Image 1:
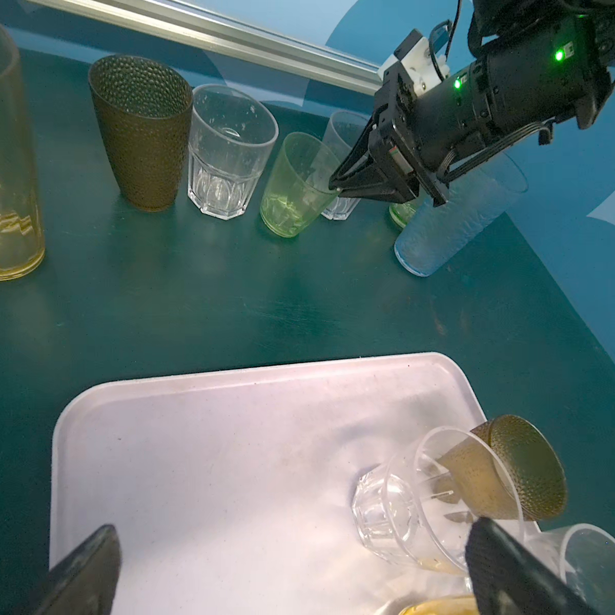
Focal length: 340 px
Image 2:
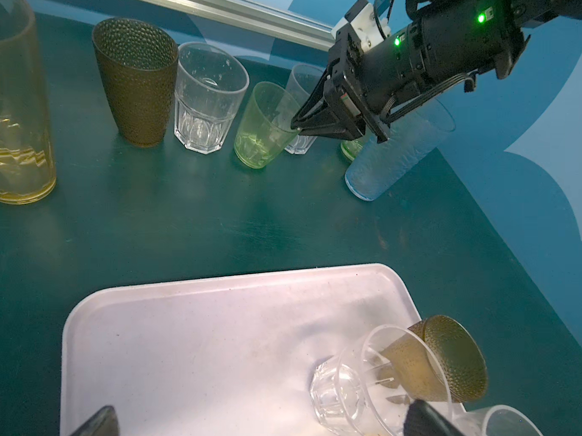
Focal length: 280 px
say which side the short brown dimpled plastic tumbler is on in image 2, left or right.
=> left
